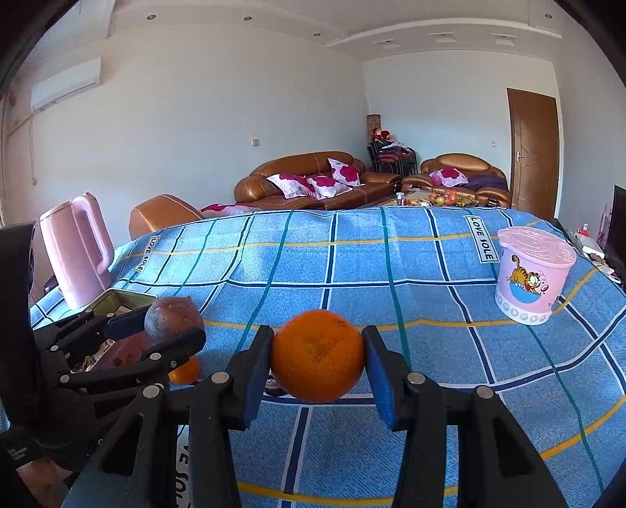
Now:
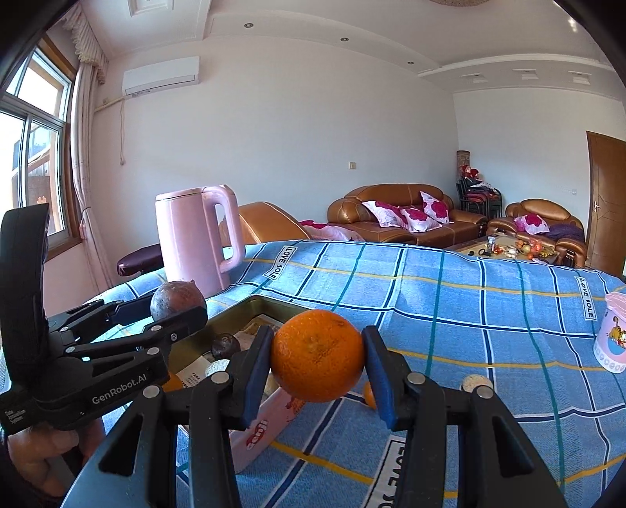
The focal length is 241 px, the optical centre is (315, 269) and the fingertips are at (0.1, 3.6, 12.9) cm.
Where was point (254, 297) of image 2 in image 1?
[110, 292]
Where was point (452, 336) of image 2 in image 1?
[284, 301]
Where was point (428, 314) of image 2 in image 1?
[262, 280]
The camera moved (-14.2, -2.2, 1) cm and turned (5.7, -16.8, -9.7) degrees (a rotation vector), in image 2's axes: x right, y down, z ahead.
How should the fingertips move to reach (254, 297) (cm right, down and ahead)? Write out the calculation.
Same point in image 1: (110, 292)
Lens distortion: too large to triangulate
Estimated depth ~ 33.5 cm
Right of the camera ~ -8.8 cm
Down from the camera ~ 4.1 cm
From the fingertips = (right, down, depth) - fingertips = (-8.8, 4.1, 33.5) - (0.1, 3.6, 12.9) = (-8.9, 0.5, 20.6) cm
Between the fingers? no
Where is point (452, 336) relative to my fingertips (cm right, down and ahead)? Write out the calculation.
Same point in image 1: (284, 301)
Lens distortion: too large to triangulate
Estimated depth ~ 26.8 cm
Right of the camera ~ 17.8 cm
Down from the camera ~ 8.8 cm
From the fingertips = (right, down, depth) - fingertips = (17.8, 8.8, 26.8) - (0.1, 3.6, 12.9) = (17.7, 5.2, 13.9) cm
Between the fingers? no
